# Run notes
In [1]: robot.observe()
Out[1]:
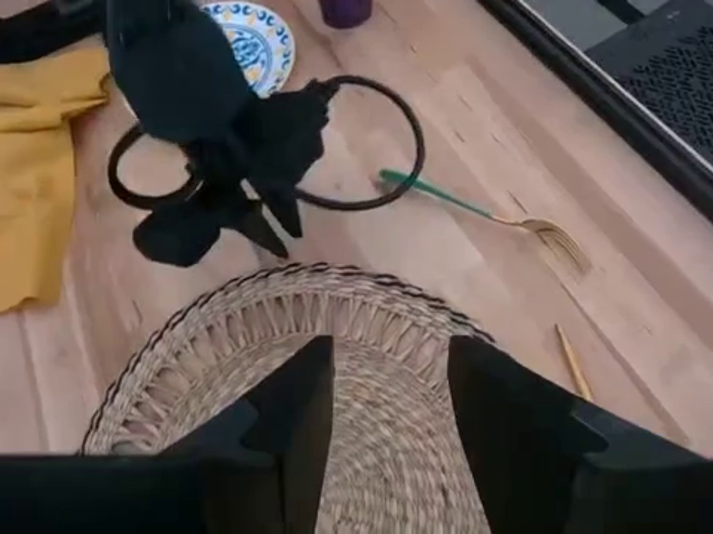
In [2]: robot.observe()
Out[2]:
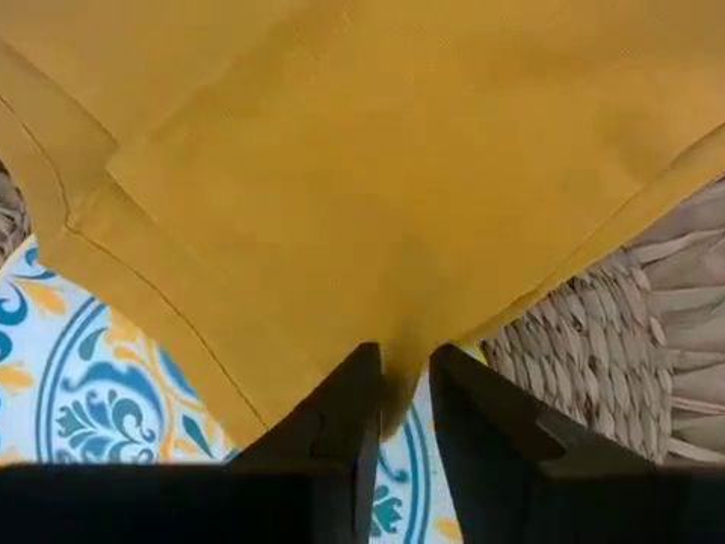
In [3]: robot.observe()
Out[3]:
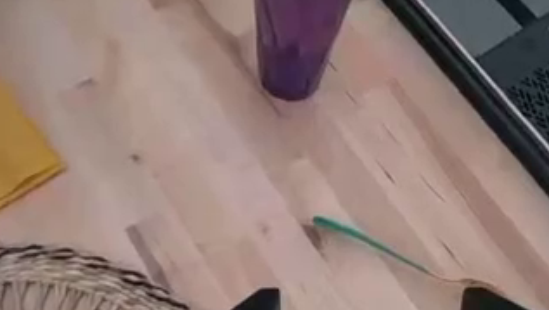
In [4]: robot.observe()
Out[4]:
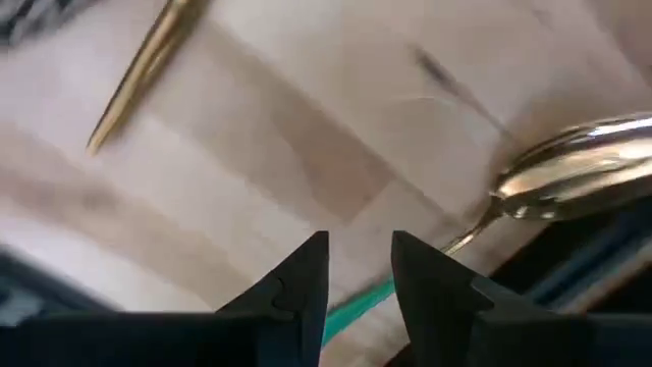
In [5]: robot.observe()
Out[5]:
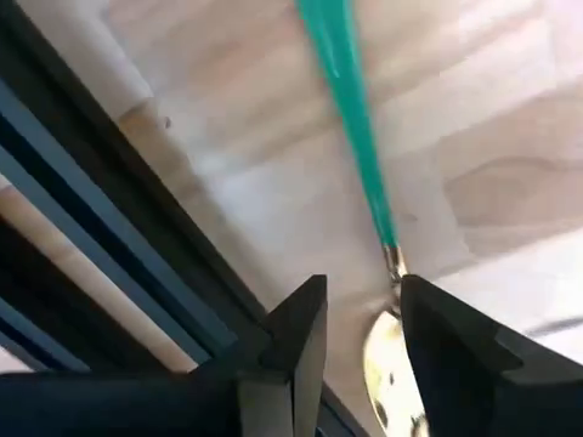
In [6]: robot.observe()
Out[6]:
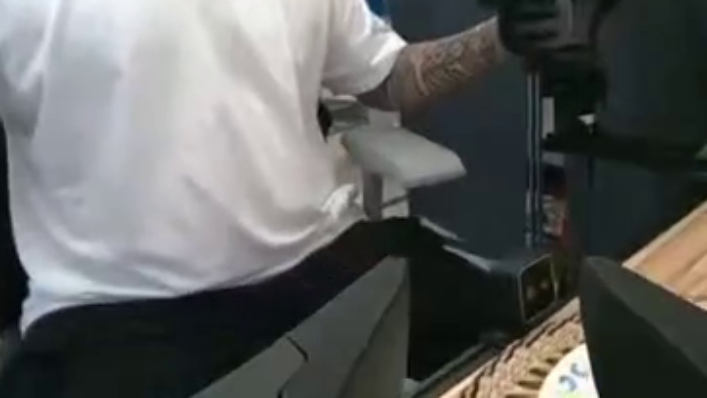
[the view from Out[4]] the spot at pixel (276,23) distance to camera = 12.0 cm
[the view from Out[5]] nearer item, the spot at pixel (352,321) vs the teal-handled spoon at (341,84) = the teal-handled spoon at (341,84)
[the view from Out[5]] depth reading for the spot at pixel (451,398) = 7.1 cm
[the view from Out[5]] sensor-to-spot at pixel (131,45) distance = 10.0 cm
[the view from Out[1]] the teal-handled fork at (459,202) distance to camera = 44.6 cm
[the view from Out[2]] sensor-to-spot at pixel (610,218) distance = 13.1 cm
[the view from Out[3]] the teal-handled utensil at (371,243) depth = 48.5 cm
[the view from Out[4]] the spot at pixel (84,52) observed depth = 12.2 cm
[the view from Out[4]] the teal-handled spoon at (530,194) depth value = 13.8 cm
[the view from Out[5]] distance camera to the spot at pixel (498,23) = 8.5 cm
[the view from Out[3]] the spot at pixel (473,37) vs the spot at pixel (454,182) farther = the spot at pixel (473,37)
